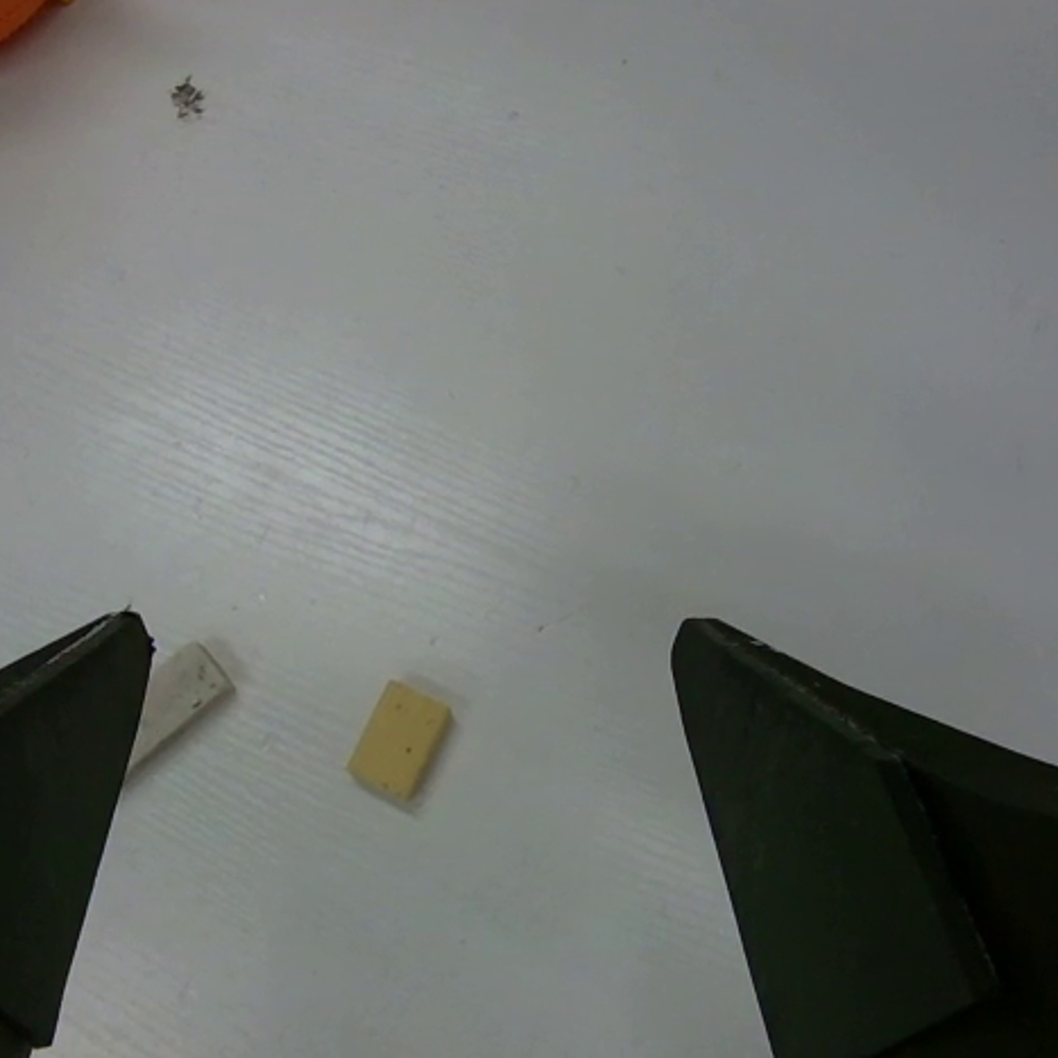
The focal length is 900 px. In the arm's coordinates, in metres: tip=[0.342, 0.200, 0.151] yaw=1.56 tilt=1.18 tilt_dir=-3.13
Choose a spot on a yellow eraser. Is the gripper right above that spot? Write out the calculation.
Yellow eraser: at (404, 730)
Going straight down, the gripper lands at: (442, 719)
Offset right in the image: about -0.012 m
Offset up in the image: about -0.003 m
Image right, in the arm's axes = (cos(yaw), sin(yaw)) = (cos(1.56), sin(1.56)) = (0.011, 1.000)
Image up, in the arm's axes = (-sin(yaw), cos(yaw)) = (-1.000, 0.011)
Move = offset right * image right + offset up * image up = -0.012 * (0.011, 1.000) + (-0.003) * (-1.000, 0.011) = (0.003, -0.012) m
New position = tip + move = (0.342, 0.200) + (0.003, -0.012) = (0.345, 0.188) m
Length of the move = sqrt(0.003^2 + (-0.012)^2) = 0.012 m
Lined up (within 0.02 m)? 0.012 < 0.02, so yes
